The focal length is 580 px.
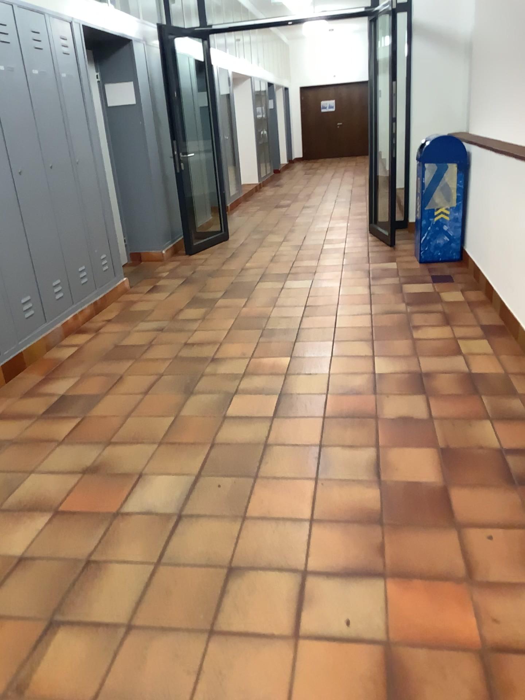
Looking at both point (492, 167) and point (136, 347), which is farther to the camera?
point (492, 167)

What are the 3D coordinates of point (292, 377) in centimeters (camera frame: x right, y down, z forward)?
(17, 19, 322)

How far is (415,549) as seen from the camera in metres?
1.90

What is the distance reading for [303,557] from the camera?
6.23 feet

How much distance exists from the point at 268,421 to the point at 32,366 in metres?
1.71

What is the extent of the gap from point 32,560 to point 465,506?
1534 mm

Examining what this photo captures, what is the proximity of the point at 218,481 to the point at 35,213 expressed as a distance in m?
2.40

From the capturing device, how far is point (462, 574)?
1.78 metres

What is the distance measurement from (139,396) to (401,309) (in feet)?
6.60

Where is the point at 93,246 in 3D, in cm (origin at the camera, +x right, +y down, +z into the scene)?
(-138, -79, 477)

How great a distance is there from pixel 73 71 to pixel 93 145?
1.83 feet

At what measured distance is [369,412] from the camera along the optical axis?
110 inches

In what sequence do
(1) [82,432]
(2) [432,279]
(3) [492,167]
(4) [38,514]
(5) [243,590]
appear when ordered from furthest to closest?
(2) [432,279]
(3) [492,167]
(1) [82,432]
(4) [38,514]
(5) [243,590]

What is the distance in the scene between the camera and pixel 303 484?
2.29m

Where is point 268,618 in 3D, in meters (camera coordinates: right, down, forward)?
(0.02, 0.80, 1.68)

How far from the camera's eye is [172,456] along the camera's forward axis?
2561 millimetres

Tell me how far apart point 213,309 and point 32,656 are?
3065 mm

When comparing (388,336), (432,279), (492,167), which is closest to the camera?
(388,336)

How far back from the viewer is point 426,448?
245 cm

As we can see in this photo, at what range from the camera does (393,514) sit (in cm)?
208

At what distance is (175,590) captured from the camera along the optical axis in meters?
1.81

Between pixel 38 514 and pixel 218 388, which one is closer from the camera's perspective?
pixel 38 514
